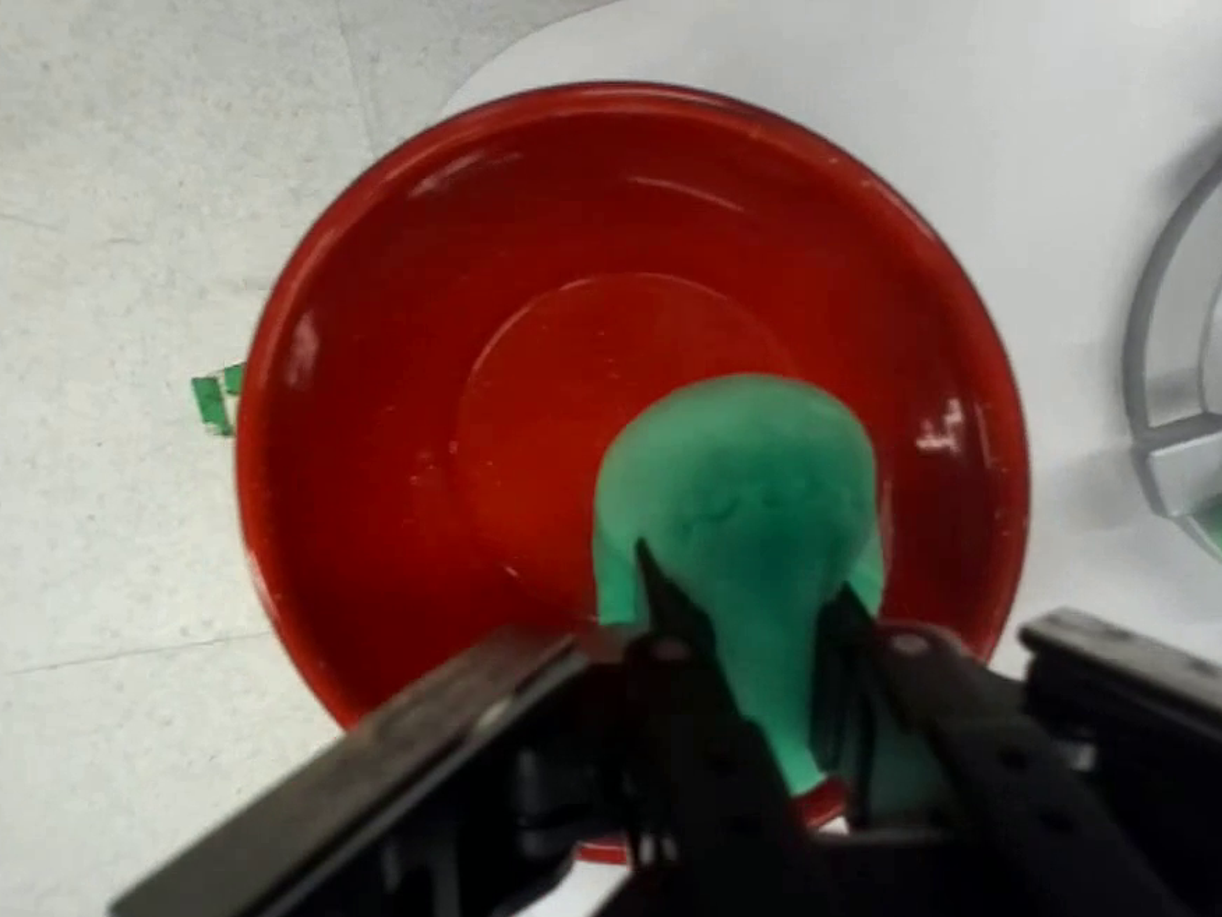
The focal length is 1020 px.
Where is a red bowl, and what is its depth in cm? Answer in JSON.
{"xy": [618, 242], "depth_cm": 22.4}
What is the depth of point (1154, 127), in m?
0.223
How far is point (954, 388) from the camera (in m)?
0.183
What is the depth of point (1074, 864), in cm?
8.2
